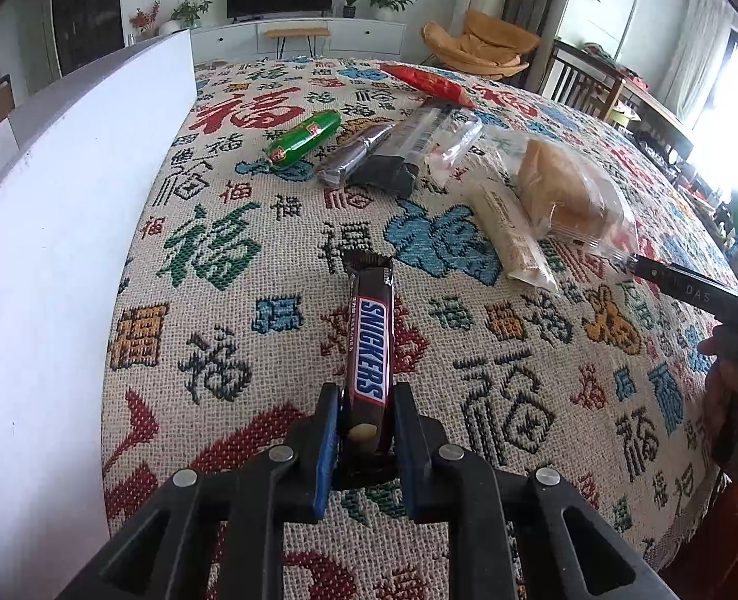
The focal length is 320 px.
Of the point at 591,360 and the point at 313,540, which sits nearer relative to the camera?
the point at 313,540

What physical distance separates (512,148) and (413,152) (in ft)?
0.484

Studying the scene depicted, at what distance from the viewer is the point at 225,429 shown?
0.111m

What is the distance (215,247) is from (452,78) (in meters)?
0.494

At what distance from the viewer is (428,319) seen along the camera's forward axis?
6.05 inches

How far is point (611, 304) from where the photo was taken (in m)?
0.178

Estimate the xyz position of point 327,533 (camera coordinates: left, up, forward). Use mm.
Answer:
(15, -86, 94)

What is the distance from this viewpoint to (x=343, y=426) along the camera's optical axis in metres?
0.098

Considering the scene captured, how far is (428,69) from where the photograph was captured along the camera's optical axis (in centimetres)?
44.8

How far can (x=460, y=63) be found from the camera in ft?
4.582

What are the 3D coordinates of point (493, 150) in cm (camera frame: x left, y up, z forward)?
(-12.4, 15.0, 27.5)

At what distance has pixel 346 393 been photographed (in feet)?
0.345

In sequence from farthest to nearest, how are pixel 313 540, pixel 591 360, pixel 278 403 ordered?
pixel 591 360, pixel 278 403, pixel 313 540

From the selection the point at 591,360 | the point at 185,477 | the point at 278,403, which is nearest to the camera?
the point at 185,477

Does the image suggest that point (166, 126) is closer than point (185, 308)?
No

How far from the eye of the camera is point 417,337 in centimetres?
14.8

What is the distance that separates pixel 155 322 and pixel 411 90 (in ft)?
1.302

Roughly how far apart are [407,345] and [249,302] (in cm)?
7.8

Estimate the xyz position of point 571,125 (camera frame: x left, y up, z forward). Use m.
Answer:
(-0.369, 0.322, 0.430)

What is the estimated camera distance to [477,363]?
143mm

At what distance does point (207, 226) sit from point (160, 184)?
0.078 metres

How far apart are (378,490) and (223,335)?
0.311 ft

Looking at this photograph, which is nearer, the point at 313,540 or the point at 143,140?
the point at 313,540
